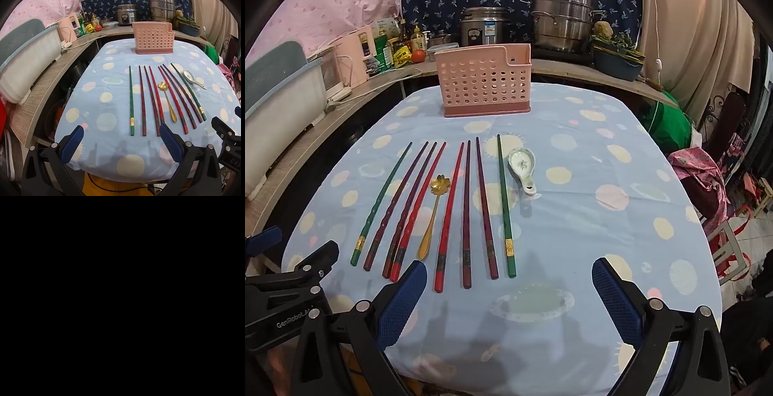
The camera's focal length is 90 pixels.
Prompt: How far is the wooden counter at column 44, row 93 from where the picture was taken? Roughly is fine.
Response: about 21 cm

Prompt: What's the depth to the white ceramic spoon at column 190, row 79? Roughly is fine.
Response: about 24 cm

Prompt: How far away from the viewer does the blue patterned tablecloth at column 105, row 150 sit? Roughly is fine.
Response: about 17 cm

